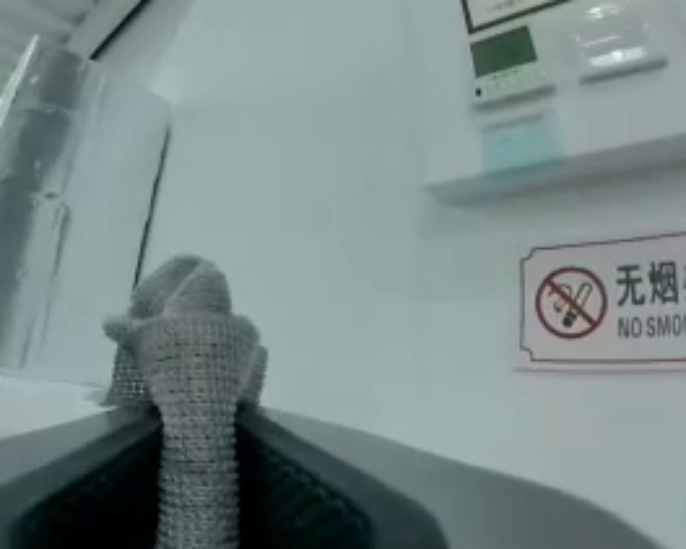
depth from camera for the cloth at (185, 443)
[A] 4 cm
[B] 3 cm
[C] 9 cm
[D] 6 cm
[C]

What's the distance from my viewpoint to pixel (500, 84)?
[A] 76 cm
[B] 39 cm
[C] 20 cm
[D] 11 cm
[B]

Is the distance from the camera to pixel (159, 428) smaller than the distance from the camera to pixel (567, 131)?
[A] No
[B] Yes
[B]

